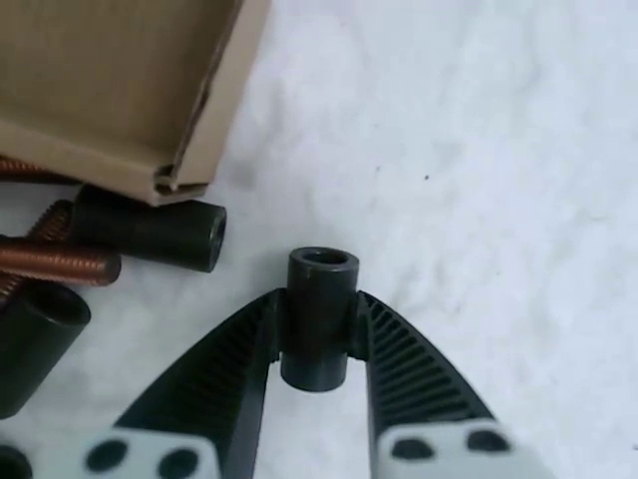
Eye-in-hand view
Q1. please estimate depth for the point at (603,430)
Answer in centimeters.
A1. 14.2

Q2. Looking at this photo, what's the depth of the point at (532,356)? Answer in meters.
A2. 0.137

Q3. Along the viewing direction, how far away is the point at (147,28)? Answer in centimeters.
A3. 12.2

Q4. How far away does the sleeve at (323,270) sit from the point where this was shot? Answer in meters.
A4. 0.111

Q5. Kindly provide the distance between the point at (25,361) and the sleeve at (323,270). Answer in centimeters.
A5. 7.8

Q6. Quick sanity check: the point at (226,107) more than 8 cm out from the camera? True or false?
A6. true

